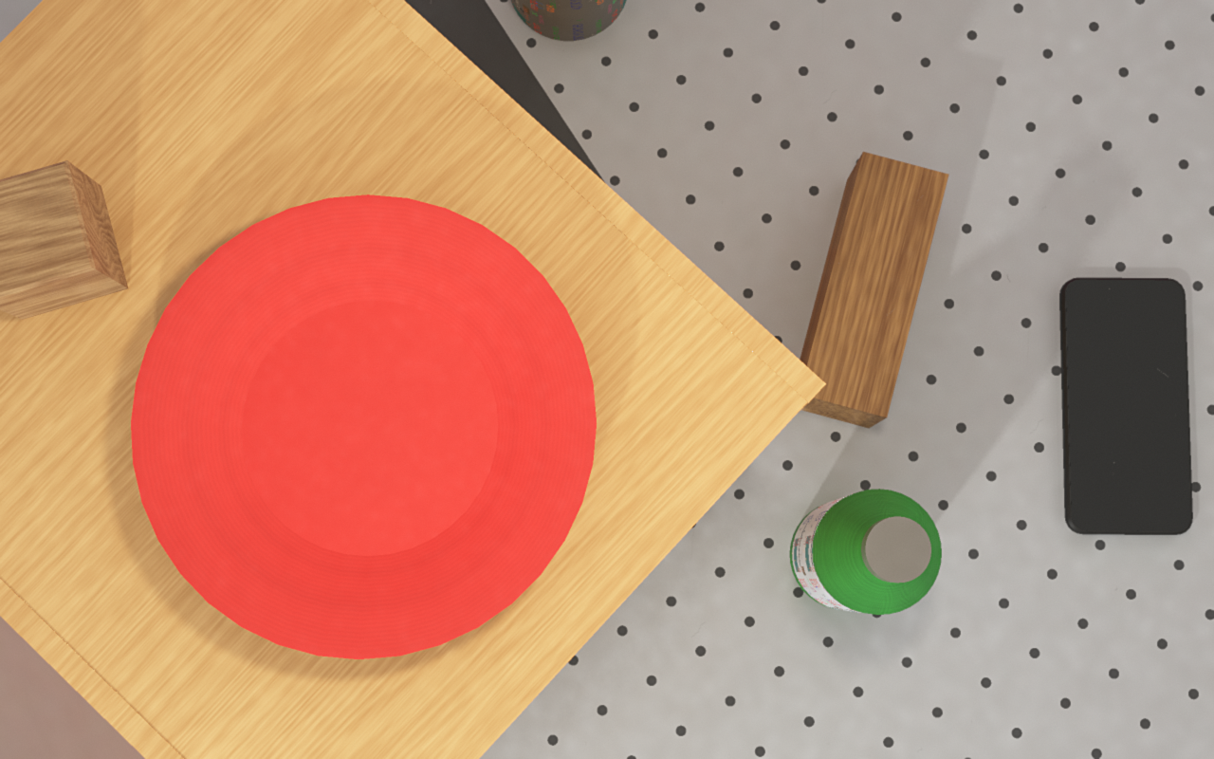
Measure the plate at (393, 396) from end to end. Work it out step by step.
Actual size ≈ 16.7 cm
Edge pixels: (198, 592), (528, 261)
Size in pixels = √((528 - 198)² + (592 - 261)²) = 467 px
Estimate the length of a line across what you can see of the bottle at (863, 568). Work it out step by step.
Actual size ≈ 6.0 cm
Edge pixels: (859, 612), (872, 490)
Size in pixels = √((872 - 859)² + (612 - 490)²) = 123 px
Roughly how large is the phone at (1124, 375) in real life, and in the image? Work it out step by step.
Actual size ≈ 14.5 cm
Edge pixels: (1122, 278), (1129, 534)
Size in pixels = √((1129 - 1122)² + (534 - 278)²) = 256 px
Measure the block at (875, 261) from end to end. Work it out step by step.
Actual size ≈ 14.4 cm
Edge pixels: (835, 419), (901, 161)
Size in pixels = √((901 - 835)² + (419 - 161)²) = 266 px
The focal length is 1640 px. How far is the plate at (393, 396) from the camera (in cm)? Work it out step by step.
Distance = focal length · actual size / size in pixels = 1640 · 16.7 / 467 = 58.6 cm
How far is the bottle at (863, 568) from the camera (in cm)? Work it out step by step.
Distance = focal length · actual size / size in pixels = 1640 · 6.0 / 123 = 80.0 cm
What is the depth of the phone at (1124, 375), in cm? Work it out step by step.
Distance = focal length · actual size / size in pixels = 1640 · 14.5 / 256 = 92.9 cm
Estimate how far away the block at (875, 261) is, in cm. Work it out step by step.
Distance = focal length · actual size / size in pixels = 1640 · 14.4 / 266 = 88.8 cm
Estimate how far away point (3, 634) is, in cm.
141.4
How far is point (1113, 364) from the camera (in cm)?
92.9
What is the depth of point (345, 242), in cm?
60.5
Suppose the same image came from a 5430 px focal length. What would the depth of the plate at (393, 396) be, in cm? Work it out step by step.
Distance = focal length · actual size / size in pixels = 5430 · 16.7 / 467 = 194.2 cm
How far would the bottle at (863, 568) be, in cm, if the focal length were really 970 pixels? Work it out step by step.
Distance = focal length · actual size / size in pixels = 970 · 6.0 / 123 = 47.3 cm
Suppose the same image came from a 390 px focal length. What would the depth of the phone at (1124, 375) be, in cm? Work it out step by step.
Distance = focal length · actual size / size in pixels = 390 · 14.5 / 256 = 22.1 cm
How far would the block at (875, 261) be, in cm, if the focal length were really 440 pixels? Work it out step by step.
Distance = focal length · actual size / size in pixels = 440 · 14.4 / 266 = 23.8 cm
